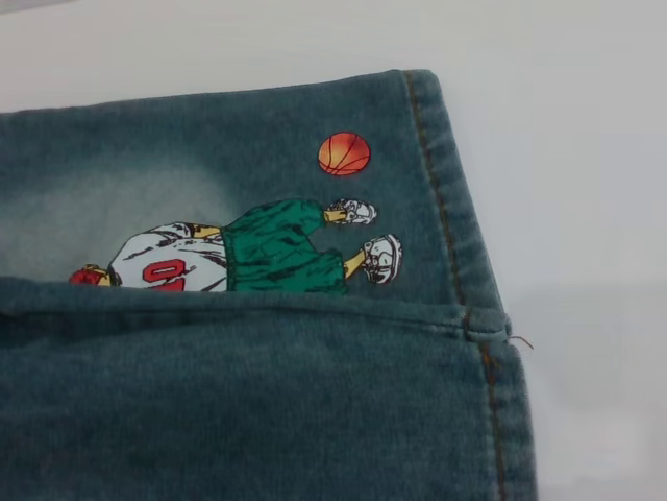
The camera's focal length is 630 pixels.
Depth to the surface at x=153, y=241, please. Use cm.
Its depth is about 32.7 cm.

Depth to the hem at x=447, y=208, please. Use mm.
Roughly 311 mm from the viewpoint.

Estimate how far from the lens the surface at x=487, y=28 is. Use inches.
Roughly 14.6 in.

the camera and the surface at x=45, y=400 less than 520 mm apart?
yes

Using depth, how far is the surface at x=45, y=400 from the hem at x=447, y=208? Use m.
I'd say 0.201 m.

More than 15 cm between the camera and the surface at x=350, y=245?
yes

